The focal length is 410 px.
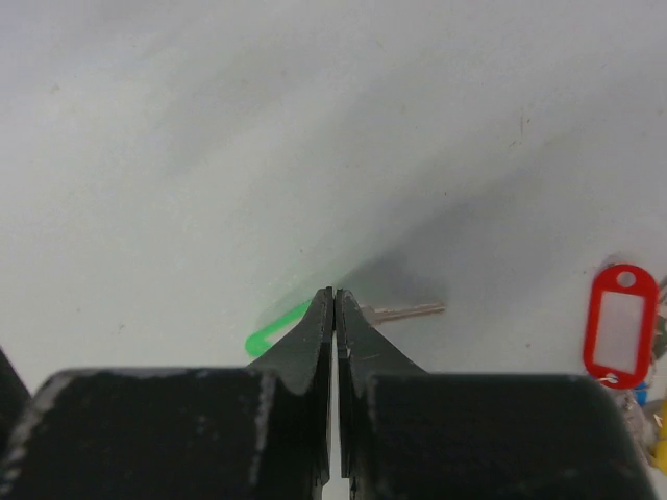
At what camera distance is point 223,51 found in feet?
0.606

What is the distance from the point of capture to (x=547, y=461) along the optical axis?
0.030 m

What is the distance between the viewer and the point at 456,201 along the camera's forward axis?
6.85 inches

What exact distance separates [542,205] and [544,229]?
10mm

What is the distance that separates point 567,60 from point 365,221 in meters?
0.109

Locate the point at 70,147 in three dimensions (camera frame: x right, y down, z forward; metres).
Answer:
(-0.128, -0.050, 0.192)

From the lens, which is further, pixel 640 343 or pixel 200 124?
pixel 200 124

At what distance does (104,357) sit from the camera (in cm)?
18.9

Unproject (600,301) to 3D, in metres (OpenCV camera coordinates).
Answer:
(0.106, 0.020, 0.163)

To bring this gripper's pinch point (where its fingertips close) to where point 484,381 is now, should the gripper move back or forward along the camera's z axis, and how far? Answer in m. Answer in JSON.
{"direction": "back", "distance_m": 0.116}

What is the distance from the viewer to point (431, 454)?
0.099 ft

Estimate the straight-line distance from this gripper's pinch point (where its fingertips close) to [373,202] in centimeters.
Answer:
5.0

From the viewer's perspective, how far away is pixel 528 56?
17.2cm

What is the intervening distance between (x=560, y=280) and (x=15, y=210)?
253 mm

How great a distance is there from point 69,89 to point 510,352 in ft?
0.772

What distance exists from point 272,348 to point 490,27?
165 millimetres

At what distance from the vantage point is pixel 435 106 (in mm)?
176

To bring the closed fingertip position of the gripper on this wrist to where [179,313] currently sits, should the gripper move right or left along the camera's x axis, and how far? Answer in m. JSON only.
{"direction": "left", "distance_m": 0.071}

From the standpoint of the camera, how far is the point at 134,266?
188 millimetres

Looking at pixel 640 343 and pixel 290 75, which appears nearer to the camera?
pixel 640 343

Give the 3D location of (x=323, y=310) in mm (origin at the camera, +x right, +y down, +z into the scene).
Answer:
(-4, 17, 120)

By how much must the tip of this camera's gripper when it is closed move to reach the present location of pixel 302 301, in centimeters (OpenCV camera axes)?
(-1.4, 0.5, 3.1)

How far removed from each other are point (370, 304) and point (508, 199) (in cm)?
7.4

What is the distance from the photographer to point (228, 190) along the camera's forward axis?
184 mm
